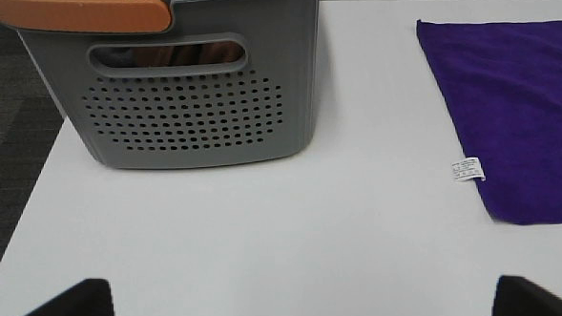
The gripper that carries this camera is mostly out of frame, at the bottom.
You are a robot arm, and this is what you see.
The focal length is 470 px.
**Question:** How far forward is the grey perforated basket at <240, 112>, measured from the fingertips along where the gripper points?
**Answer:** 31.1 cm.

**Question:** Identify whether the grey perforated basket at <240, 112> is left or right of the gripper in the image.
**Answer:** Left.

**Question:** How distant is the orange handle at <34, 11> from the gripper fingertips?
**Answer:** 31.1 cm.

